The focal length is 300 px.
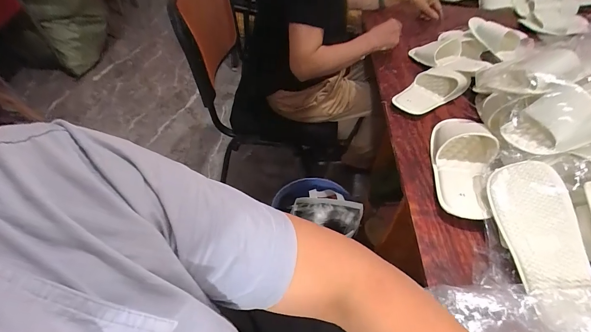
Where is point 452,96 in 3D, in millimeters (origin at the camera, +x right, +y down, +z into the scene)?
(369, -164, 709)

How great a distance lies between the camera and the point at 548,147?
482mm

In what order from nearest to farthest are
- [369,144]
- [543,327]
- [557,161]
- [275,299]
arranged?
[275,299] < [543,327] < [557,161] < [369,144]

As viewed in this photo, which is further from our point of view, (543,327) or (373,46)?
(373,46)

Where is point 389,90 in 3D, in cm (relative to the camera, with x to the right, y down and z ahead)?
(23.7, -19.0, 75.9)

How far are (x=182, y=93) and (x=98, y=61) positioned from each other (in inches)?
29.25

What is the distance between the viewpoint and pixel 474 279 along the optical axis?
1.410ft

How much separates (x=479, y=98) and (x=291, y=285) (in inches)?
27.33

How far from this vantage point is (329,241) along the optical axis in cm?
29.0

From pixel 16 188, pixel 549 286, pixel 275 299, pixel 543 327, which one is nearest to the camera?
pixel 16 188

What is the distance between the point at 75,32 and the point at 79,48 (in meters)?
0.11

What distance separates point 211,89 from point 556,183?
867mm

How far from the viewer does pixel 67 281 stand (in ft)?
0.49

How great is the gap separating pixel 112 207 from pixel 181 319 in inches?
3.30

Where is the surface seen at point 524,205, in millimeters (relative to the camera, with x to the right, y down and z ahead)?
(343, 60, 452)

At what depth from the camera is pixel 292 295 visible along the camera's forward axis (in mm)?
265

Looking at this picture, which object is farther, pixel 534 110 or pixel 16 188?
pixel 534 110

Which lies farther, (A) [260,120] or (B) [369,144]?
(B) [369,144]

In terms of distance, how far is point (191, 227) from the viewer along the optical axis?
0.21 m

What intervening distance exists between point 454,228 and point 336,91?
614mm

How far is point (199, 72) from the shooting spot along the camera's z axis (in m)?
0.86

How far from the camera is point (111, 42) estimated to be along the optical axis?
7.087 feet

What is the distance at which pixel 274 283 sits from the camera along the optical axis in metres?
0.24
